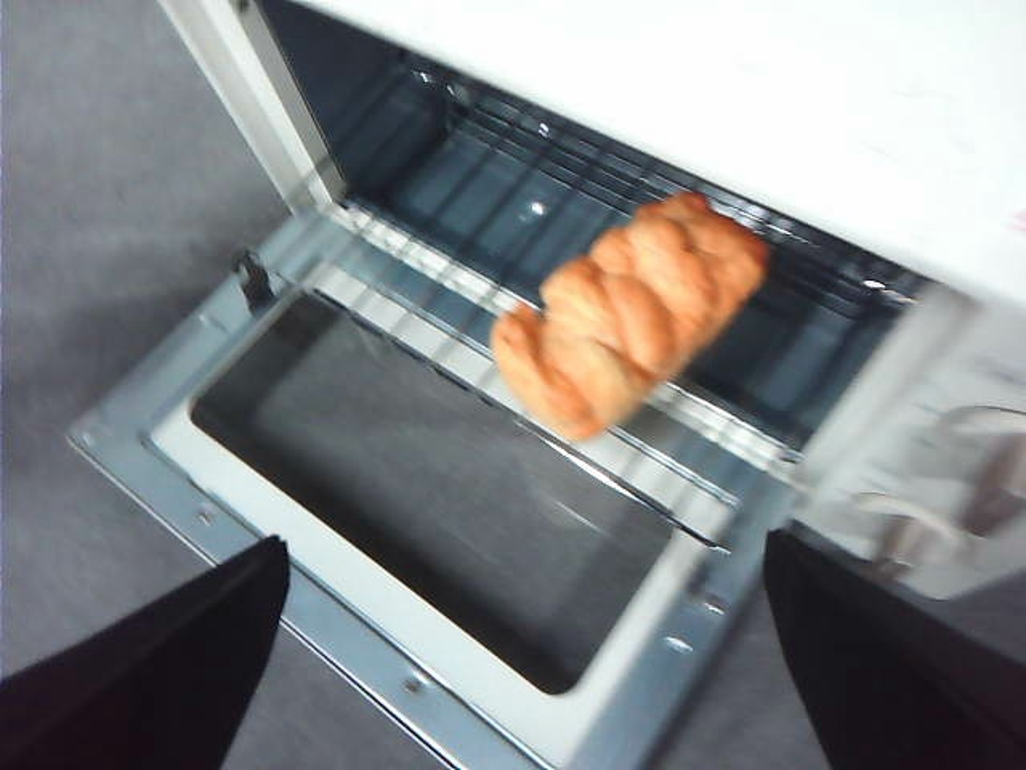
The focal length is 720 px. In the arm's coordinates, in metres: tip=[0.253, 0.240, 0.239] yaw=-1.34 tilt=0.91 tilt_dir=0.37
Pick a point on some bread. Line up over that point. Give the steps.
Bread: pixel (635, 305)
Spot straight below the gripper: (601, 696)
Offset right in the image ≈ 0.022 m
Offset up in the image ≈ 0.113 m
Image right, in the arm's axes = (cos(yaw), sin(yaw)) = (cos(-1.34), sin(-1.34)) = (0.229, -0.973)
Image up, in the arm's axes = (-sin(yaw), cos(yaw)) = (0.973, 0.229)
Move = offset right × image right + offset up × image up = 0.022 × (0.229, -0.973) + 0.113 × (0.973, 0.229) = (0.115, 0.004) m
New position = tip + move = (0.253, 0.240) + (0.115, 0.004) = (0.368, 0.244) m
Length of the move = √(0.115² + 0.004²) = 0.115 m
Lined up already (within 0.02 m)? 0.115 ≥ 0.02, so no
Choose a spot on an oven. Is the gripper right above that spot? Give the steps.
Oven: pixel (529, 592)
Spot straight below the gripper: (601, 696)
Offset right in the image ≈ -0.033 m
Offset up in the image ≈ 0.047 m
Image right, in the arm's axes = (cos(yaw), sin(yaw)) = (cos(-1.34), sin(-1.34)) = (0.229, -0.973)
Image up, in the arm's axes = (-sin(yaw), cos(yaw)) = (0.973, 0.229)
Move = offset right × image right + offset up × image up = -0.033 × (0.229, -0.973) + 0.047 × (0.973, 0.229) = (0.038, 0.043) m
New position = tip + move = (0.253, 0.240) + (0.038, 0.043) = (0.291, 0.283) m
Length of the move = √(0.038² + 0.043²) = 0.057 m
Lined up (within 0.02 m)? 0.057 ≥ 0.02, so no
